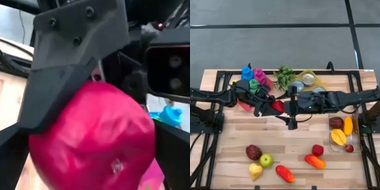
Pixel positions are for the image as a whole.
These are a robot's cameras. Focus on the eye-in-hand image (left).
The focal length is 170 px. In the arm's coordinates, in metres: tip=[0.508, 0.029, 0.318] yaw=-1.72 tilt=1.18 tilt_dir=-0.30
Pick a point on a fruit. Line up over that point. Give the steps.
Fruit: at (95, 138)
Going straight down, the gripper lands at: (90, 124)
Error right in the image ≈ -0.011 m (measured parallel to the ground, though from here the point appears right of the landing spot)
Error up in the image ≈ -0.026 m
Image right, in the arm's axes = (cos(yaw), sin(yaw)) = (cos(-1.72), sin(-1.72)) = (-0.149, -0.989)
Image up, in the arm's axes = (-sin(yaw), cos(yaw)) = (0.989, -0.149)
Move = error right × image right + error up × image up = -0.011 × (-0.149, -0.989) + (-0.026) × (0.989, -0.149) = (-0.024, 0.015) m
Goal = tip + move = (0.508, 0.029) + (-0.024, 0.015) = (0.484, 0.044) m
Length of the move = √((-0.024)² + 0.015²) = 0.028 m
Lined up before moving (within 0.02 m)? 0.028 ≥ 0.02, so no
